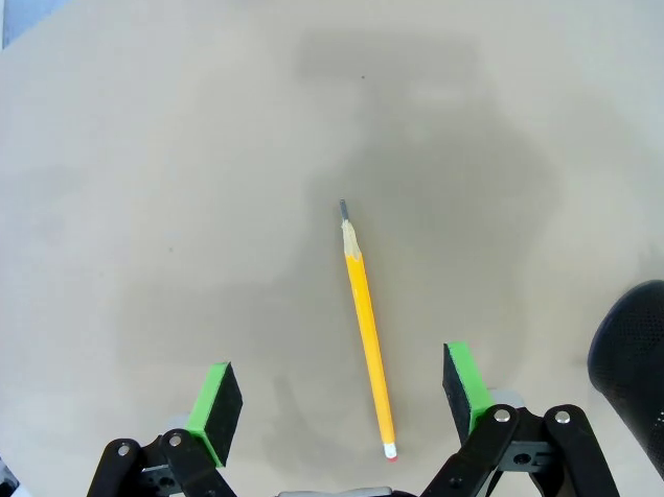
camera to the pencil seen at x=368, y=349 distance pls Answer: 7in from the camera.
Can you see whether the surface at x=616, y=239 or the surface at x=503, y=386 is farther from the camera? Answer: Probably the surface at x=503, y=386.
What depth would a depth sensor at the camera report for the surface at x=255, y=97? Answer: I'd estimate 6in.
